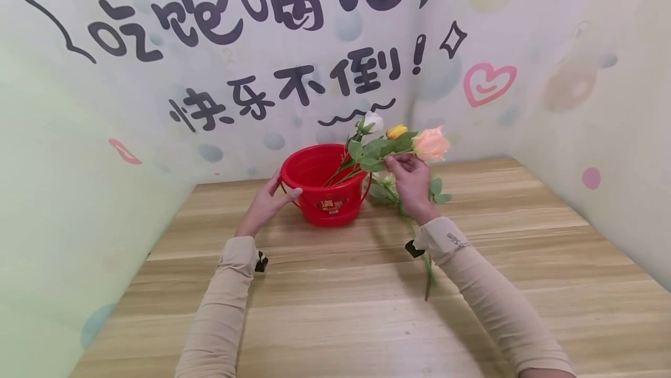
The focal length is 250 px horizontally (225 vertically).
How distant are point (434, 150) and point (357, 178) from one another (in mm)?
164

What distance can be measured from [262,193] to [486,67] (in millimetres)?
617

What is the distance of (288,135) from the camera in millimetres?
688

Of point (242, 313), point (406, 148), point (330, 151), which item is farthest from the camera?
point (330, 151)

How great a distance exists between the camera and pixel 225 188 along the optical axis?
2.555ft

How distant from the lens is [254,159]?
742 mm

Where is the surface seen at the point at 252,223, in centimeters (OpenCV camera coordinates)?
(-15.5, 7.1, 46.0)

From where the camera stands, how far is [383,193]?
0.662m

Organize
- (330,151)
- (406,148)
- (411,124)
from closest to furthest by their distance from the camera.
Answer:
(406,148) → (330,151) → (411,124)

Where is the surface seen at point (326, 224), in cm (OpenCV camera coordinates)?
(-2.3, 9.3, 58.9)

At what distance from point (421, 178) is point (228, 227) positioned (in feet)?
1.615

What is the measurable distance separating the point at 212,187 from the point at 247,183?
10.5 centimetres

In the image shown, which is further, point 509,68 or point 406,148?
point 509,68

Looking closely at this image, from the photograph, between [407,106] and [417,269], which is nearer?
[417,269]

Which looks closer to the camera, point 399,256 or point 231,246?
point 231,246

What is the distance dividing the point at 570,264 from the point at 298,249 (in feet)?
1.766

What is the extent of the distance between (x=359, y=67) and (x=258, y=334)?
614 millimetres

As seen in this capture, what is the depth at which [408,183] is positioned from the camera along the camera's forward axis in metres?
0.418

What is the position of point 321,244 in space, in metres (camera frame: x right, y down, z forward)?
(-0.036, 0.141, 0.579)

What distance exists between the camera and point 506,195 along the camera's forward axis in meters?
0.629

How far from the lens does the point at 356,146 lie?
51.7 cm

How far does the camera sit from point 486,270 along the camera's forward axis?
0.349m

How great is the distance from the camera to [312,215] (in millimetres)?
575
